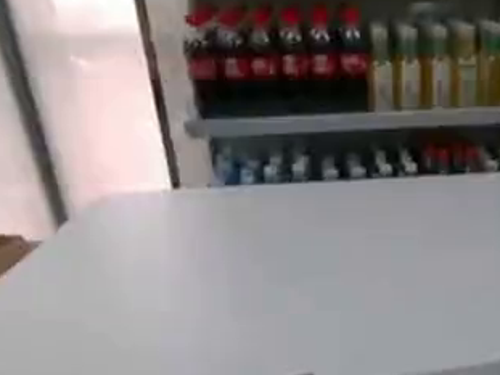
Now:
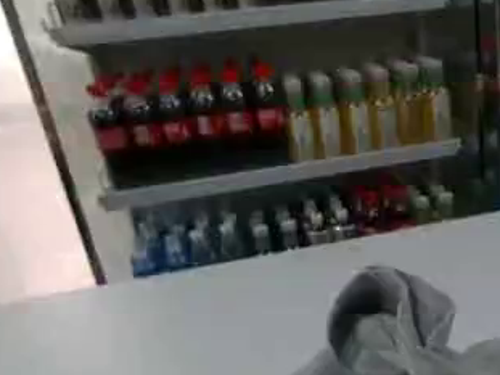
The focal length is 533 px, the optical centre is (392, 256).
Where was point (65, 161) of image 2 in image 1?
[160, 87]
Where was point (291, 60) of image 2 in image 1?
[380, 9]
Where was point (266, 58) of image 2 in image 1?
[355, 5]
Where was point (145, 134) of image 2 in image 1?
[234, 67]
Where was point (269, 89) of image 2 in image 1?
[356, 35]
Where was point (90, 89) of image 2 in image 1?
[188, 19]
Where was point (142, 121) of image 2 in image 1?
[232, 54]
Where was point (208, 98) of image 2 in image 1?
[296, 39]
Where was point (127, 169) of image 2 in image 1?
[214, 100]
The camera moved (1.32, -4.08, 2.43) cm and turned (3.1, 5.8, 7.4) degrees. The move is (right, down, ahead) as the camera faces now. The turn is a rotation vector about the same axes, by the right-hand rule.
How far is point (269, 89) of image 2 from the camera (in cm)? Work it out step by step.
Same point in image 1: (356, 35)
Lens distortion: small
With the camera's turn undone = (356, 35) rotated by (-3.1, -5.8, -7.4) degrees = (276, 75)
Shift in y = 75 − 89 = -14 px
Pixels from centre = 75 − 256 = -181 px
Depth = (focal length × move down − pixels from centre × move ahead) / shift = (533 × (-4.08) − (-181) × 2.43) / (-14) = (-2174.64 − (-439.83)) / (-14) = -1734.81 / (-14) = 123.9 cm
